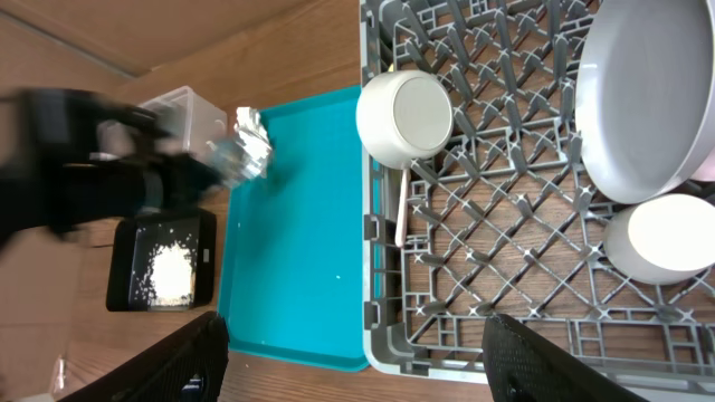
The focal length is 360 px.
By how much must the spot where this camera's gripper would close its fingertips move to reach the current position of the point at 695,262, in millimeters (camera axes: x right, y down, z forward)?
(242, 10, 159)

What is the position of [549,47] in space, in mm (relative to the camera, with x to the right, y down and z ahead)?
(235, -183, 433)

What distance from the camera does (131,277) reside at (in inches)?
30.13

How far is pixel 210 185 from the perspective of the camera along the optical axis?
0.49m

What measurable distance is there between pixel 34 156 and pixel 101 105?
0.07m

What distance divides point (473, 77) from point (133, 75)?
94.7 centimetres

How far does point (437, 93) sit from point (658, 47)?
195mm

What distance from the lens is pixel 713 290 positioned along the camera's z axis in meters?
0.32

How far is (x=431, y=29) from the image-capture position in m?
0.51

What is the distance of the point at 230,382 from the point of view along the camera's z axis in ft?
1.91

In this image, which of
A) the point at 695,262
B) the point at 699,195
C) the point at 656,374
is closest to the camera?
the point at 695,262

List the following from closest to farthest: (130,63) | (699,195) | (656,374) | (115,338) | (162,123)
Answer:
(656,374)
(699,195)
(162,123)
(115,338)
(130,63)

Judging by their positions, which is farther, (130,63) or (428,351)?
(130,63)

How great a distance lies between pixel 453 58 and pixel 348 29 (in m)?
0.22

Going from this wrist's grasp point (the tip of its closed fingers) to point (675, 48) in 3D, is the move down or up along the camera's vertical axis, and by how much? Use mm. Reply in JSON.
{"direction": "up", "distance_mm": 146}

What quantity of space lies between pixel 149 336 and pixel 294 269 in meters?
0.38

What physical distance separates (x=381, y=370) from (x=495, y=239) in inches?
7.72

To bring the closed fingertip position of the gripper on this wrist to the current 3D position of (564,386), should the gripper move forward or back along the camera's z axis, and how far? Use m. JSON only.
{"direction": "back", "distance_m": 0.035}

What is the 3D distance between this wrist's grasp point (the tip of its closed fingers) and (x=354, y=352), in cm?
42.7

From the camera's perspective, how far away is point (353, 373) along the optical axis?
1.577 feet

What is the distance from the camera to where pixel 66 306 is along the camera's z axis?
869 millimetres

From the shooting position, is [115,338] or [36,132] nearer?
[36,132]

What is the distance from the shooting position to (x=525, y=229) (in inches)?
16.20

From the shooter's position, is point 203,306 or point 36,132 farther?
point 203,306

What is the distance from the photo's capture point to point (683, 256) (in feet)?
0.85

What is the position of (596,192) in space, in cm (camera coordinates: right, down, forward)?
(25.6, -0.7, 38.1)

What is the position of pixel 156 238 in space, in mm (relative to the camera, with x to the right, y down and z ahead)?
(-411, 82, 752)
